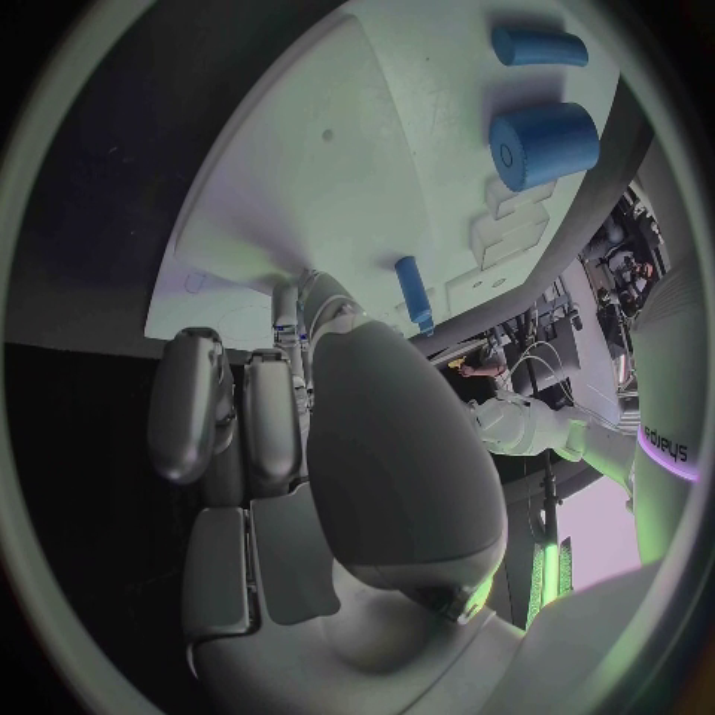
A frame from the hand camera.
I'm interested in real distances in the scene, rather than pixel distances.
The vector from pixel (464, 180) to pixel (492, 283) has a length of 0.185 m.
In the real scene, pixel (431, 198) and pixel (507, 248) are separated by 0.094 m, point to point.
From the lens, pixel (431, 198) is about 0.104 m away.
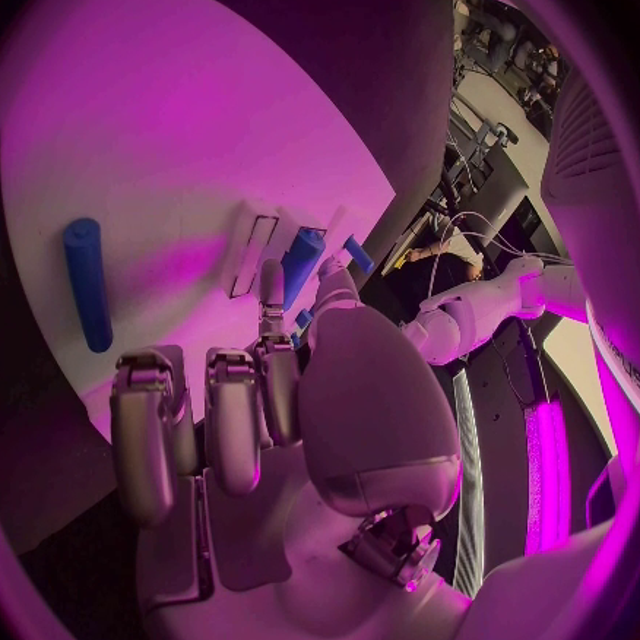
The vector from pixel (347, 209) to pixel (189, 160) has a length of 0.160 m.
In the real scene, pixel (148, 297) and pixel (227, 225) are separated by 0.054 m, point to point.
From the lens, pixel (235, 222) is about 0.100 m away.
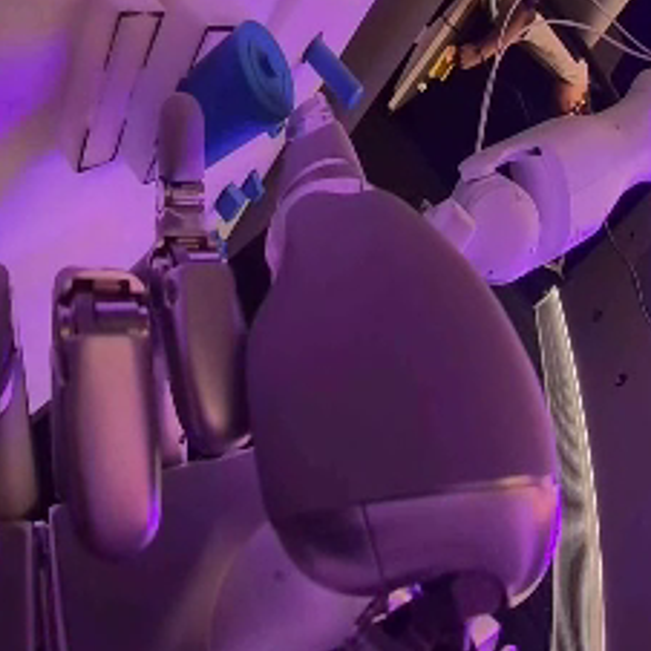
The vector from pixel (61, 171) to pixel (47, 177) has a length of 0.007 m.
In the real scene, pixel (580, 188) and pixel (563, 145) are separated by 0.040 m, point to point.
From the lens, pixel (517, 254) is about 0.363 m away.
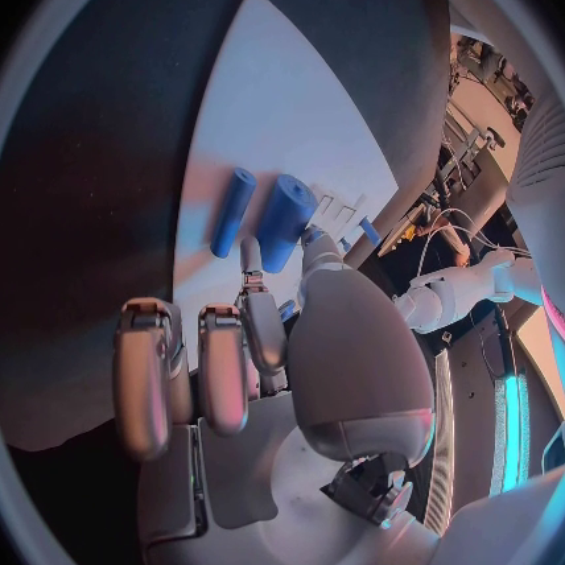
The vector from the thinner blue cylinder near (232, 211) to pixel (351, 168) has a length of 0.129 m.
In the real scene, pixel (176, 215) and pixel (210, 259) are separated by 0.046 m, point to point.
From the lens, pixel (423, 160) is about 0.280 m away.
